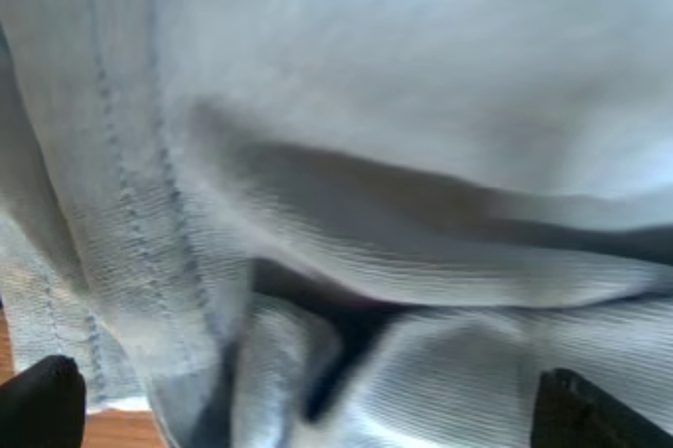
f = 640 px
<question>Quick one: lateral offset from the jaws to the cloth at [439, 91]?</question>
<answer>1.8 cm right.</answer>
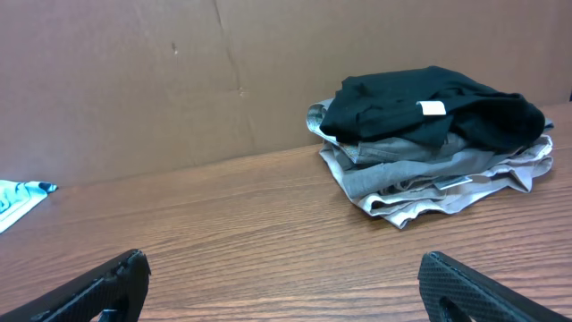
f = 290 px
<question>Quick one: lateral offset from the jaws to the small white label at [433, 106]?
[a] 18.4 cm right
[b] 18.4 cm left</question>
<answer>a</answer>
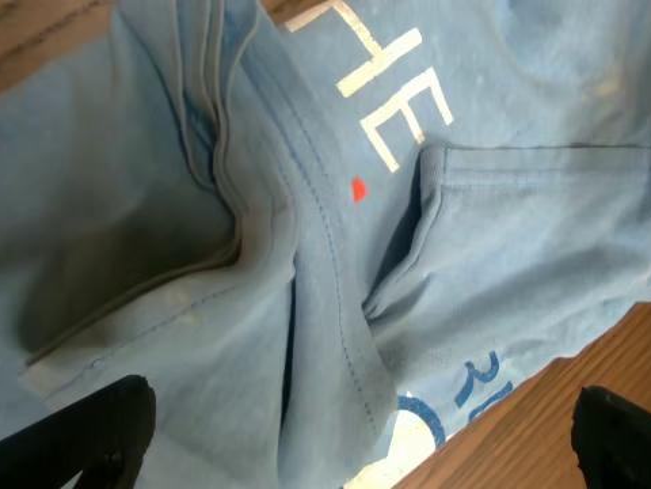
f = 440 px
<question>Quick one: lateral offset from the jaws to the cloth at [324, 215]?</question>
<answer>1.3 cm left.</answer>
